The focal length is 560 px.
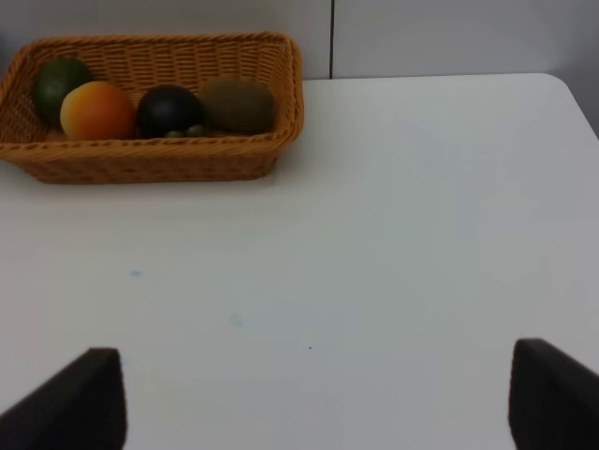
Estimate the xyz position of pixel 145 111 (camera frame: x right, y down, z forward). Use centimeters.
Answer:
(-14.2, -10.9, 52.6)

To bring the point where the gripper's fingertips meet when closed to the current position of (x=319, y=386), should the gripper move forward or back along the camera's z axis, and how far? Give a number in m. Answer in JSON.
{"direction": "forward", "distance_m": 0.283}

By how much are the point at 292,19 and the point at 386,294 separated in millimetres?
328

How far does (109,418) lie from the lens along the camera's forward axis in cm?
12.2

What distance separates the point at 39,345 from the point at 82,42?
0.34 m

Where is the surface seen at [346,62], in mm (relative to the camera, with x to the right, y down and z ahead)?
(55, -192, 655)

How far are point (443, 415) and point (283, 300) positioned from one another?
0.15 meters

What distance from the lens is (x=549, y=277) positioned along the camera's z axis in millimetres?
464

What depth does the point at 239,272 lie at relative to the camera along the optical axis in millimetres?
477

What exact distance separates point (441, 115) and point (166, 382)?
40.4cm

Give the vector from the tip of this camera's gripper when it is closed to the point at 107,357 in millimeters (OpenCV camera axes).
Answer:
(-45, -4, 0)

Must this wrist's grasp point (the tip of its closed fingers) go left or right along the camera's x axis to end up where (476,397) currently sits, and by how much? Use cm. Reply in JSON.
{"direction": "right", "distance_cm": 11.8}

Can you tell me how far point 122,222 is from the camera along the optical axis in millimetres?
521

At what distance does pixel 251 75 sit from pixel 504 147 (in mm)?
280

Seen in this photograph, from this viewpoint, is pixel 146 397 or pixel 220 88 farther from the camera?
pixel 220 88

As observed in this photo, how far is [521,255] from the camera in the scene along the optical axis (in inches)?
18.93

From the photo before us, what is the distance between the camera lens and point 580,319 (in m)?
0.44

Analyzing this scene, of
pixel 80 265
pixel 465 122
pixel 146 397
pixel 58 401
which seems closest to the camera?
pixel 58 401

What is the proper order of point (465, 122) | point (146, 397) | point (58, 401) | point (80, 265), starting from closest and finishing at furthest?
point (58, 401), point (146, 397), point (80, 265), point (465, 122)

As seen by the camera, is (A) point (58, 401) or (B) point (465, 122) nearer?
(A) point (58, 401)

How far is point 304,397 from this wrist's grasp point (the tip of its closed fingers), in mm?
290

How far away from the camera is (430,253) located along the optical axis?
19.07 inches

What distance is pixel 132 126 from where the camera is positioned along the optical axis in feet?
1.78

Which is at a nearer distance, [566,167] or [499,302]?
[499,302]

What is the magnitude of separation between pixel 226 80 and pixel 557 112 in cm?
35.8

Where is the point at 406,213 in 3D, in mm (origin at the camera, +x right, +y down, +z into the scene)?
(99, -14, 519)

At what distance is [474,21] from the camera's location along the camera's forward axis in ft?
2.04
